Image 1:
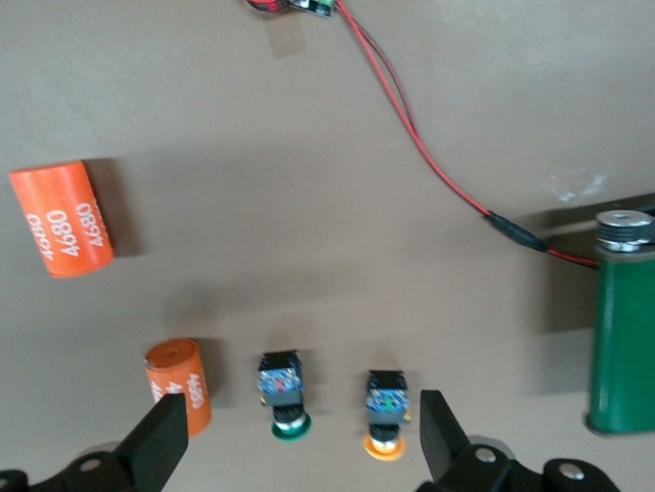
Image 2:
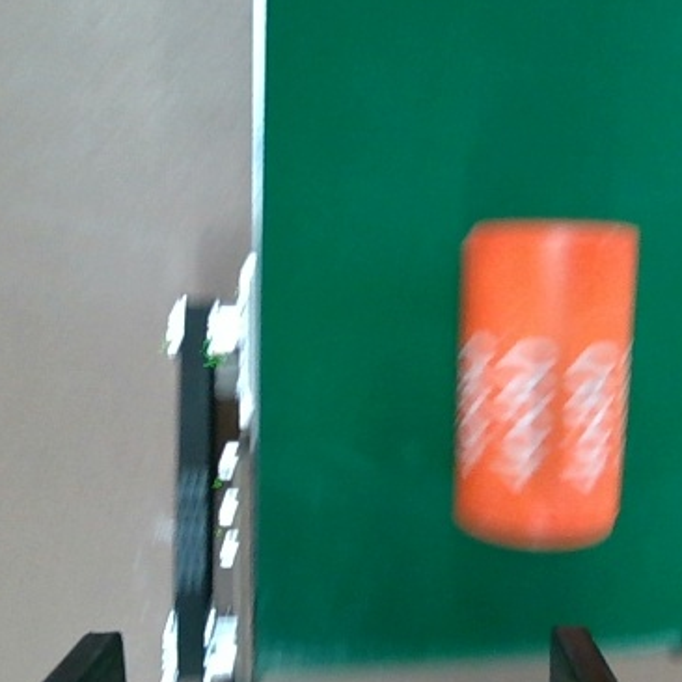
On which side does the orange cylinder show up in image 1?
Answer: Left.
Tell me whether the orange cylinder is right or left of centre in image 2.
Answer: Right.
